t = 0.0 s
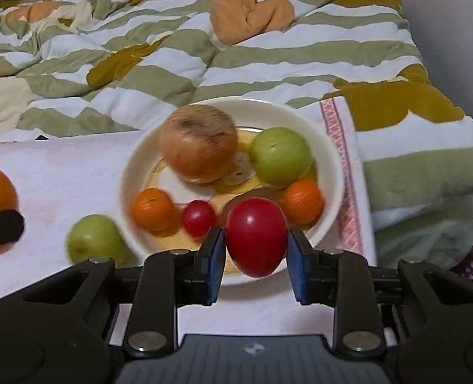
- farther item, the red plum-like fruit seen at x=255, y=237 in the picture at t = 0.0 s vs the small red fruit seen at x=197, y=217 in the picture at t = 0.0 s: the small red fruit
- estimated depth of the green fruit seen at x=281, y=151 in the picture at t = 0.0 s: 302 mm
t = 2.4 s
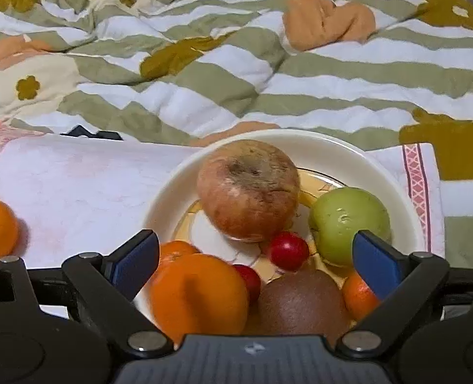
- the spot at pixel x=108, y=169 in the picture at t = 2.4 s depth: 345 mm
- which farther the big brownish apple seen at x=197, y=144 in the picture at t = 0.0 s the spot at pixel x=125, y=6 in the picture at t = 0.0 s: the spot at pixel x=125, y=6 in the picture at t = 0.0 s
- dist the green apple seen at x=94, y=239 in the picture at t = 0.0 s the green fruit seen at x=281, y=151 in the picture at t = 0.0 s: 171 mm
